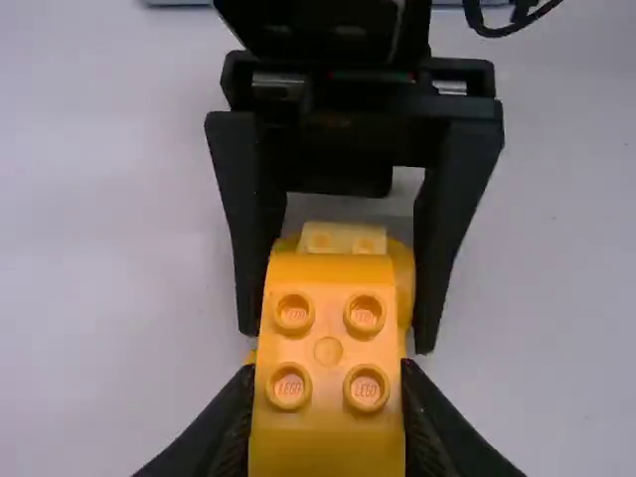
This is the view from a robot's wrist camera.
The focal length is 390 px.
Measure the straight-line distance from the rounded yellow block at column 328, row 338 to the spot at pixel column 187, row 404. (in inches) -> Approx. 4 inches.
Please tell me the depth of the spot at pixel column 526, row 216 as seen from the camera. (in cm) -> Approx. 21 centimeters.
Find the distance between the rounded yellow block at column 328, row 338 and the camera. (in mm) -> Approx. 87 millimeters.
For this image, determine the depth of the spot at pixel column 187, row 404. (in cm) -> Approx. 15 centimeters.
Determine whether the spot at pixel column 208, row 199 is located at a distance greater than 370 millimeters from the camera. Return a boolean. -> False
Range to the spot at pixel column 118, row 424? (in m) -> Approx. 0.14 meters.
